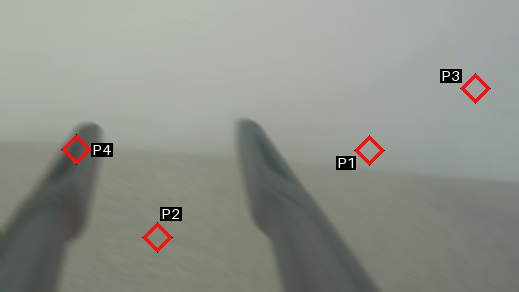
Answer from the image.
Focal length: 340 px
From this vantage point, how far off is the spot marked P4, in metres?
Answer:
0.083m
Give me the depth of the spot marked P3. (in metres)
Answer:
0.725m
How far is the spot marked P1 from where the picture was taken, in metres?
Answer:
0.748m
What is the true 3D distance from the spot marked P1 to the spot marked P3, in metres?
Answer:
0.222m
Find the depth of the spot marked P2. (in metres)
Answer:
0.327m
